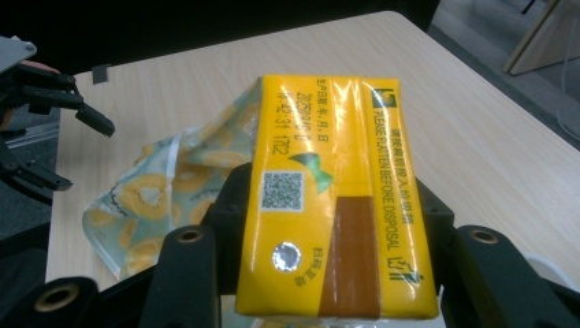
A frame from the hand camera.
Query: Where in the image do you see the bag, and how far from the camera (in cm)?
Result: (149, 205), 24.7 centimeters
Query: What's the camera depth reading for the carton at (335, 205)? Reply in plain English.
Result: Around 7.4 centimeters.
